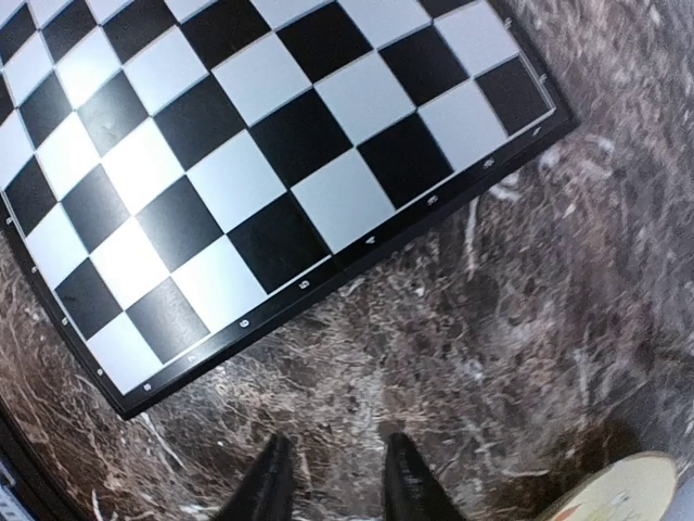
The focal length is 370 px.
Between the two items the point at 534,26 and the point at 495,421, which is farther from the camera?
the point at 495,421

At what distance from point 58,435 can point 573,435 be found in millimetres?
346

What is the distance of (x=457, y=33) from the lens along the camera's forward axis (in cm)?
14.1

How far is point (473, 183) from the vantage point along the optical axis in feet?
0.501

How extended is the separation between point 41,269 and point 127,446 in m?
0.116

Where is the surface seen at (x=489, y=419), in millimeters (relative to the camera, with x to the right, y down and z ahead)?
(89, 92, 190)

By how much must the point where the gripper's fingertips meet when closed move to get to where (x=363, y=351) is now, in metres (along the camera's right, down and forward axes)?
(0.013, -0.008, 0.086)

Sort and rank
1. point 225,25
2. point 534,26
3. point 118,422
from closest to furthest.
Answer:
point 225,25 → point 534,26 → point 118,422

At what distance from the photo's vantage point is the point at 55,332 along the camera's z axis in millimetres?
170

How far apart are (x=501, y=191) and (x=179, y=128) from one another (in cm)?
15.3

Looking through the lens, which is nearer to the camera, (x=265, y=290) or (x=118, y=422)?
(x=265, y=290)

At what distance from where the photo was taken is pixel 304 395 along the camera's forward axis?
0.182 metres

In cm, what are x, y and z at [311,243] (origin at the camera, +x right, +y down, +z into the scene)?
(-1.0, -0.7, 15.3)

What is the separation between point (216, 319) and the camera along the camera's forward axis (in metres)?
0.157

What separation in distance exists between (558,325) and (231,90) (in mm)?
206

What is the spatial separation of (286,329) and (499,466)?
162 millimetres

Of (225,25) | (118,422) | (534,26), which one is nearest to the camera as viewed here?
(225,25)

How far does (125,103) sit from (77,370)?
0.150 m

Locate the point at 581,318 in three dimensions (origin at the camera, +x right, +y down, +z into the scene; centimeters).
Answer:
(14.3, 3.3, 18.4)

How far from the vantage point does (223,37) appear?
137 mm

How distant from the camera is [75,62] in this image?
0.134m

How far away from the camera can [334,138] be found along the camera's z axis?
147 mm

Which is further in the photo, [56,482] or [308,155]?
[56,482]

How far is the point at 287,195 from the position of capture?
150 millimetres

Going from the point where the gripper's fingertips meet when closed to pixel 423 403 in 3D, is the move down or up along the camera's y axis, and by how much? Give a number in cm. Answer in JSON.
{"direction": "down", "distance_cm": 2.4}

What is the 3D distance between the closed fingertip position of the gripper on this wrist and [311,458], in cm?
11.2

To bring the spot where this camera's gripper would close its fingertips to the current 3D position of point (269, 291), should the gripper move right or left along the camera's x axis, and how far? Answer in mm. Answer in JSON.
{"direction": "left", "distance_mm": 29}
